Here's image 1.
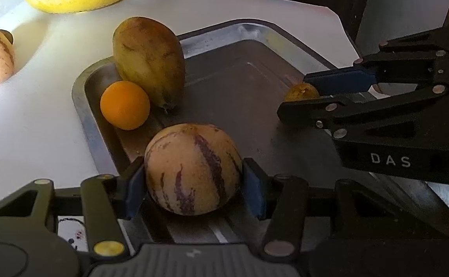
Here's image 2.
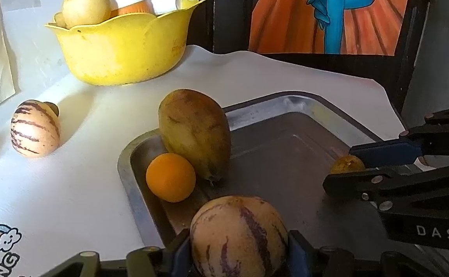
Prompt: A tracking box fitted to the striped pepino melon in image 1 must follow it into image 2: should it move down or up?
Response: down

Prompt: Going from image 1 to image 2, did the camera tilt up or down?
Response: up

